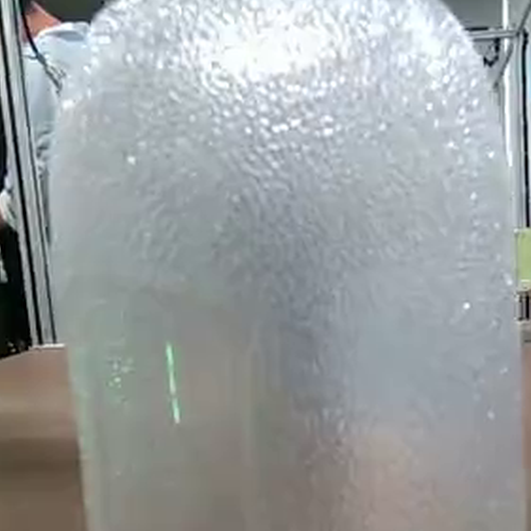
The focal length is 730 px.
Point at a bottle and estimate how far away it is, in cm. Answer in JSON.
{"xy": [284, 195], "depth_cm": 11.2}
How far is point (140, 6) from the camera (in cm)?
11.6
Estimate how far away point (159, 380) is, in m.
0.120
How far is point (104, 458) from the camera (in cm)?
12.7
